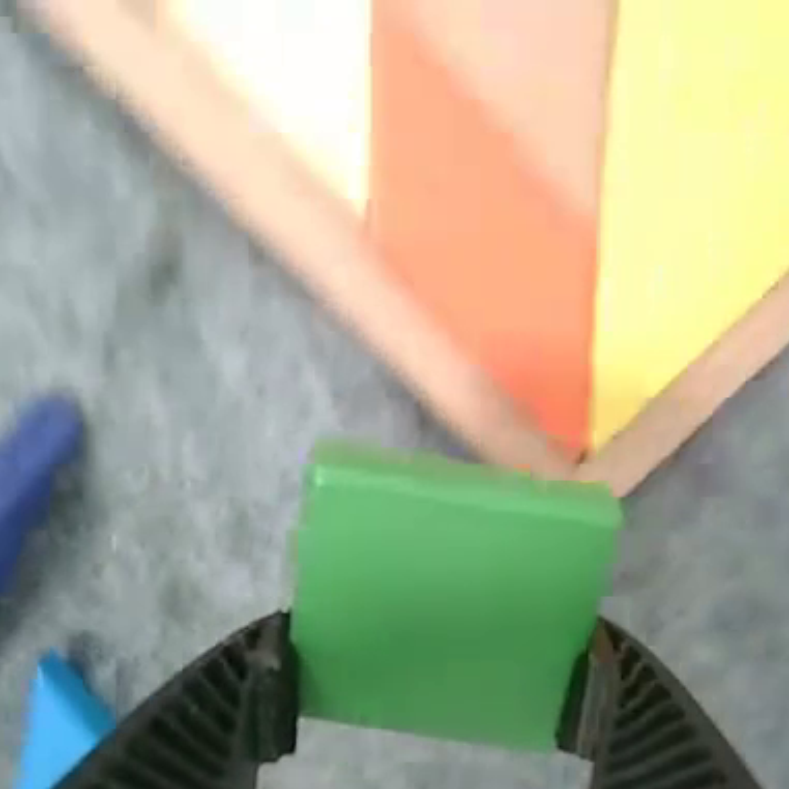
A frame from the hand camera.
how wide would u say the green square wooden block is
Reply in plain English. Approximately 3.8 cm.
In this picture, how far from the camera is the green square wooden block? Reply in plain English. It's roughly 11.7 cm from the lens.
